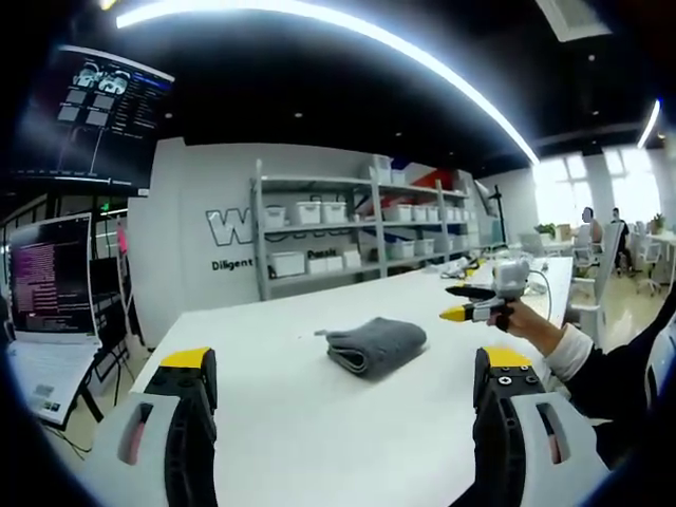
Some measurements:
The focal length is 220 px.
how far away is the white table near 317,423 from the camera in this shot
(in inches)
About 10.6 inches.
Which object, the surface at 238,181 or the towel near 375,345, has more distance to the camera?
The surface at 238,181.
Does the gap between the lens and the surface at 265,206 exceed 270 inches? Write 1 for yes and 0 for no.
0
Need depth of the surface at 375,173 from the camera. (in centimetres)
About 284.5 centimetres.
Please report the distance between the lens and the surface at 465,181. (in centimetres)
About 465.8 centimetres.
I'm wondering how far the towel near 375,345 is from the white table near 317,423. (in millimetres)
About 182 millimetres.
